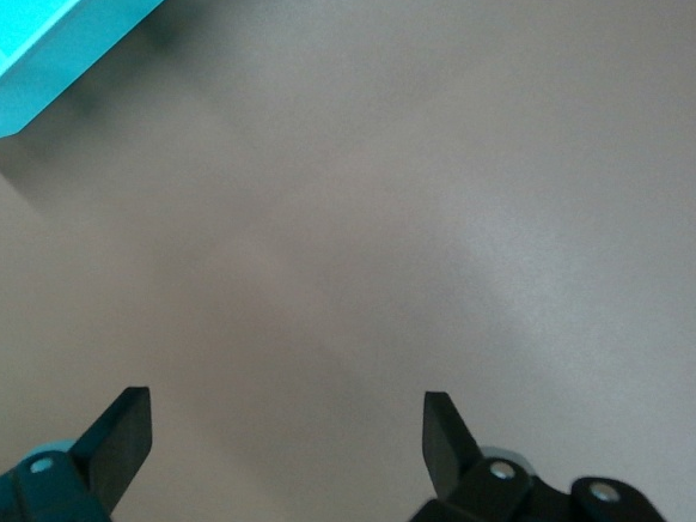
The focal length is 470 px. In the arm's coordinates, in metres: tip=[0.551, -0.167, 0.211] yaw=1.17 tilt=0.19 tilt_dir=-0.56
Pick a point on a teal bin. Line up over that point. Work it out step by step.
Teal bin: at (24, 17)
Spot straight below the gripper: (311, 246)
Error right in the image ≈ -0.202 m
Error up in the image ≈ 0.172 m
Image right, in the arm's axes = (cos(yaw), sin(yaw)) = (cos(1.17), sin(1.17)) = (0.390, 0.921)
Image up, in the arm's axes = (-sin(yaw), cos(yaw)) = (-0.921, 0.390)
Move = error right × image right + error up × image up = -0.202 × (0.390, 0.921) + 0.172 × (-0.921, 0.390) = (-0.237, -0.119) m
Target = tip + move = (0.551, -0.167) + (-0.237, -0.119) = (0.314, -0.286) m
Length of the move = √((-0.237)² + (-0.119)²) = 0.265 m
Lined up to begin with (within 0.02 m)? 0.265 ≥ 0.02, so no
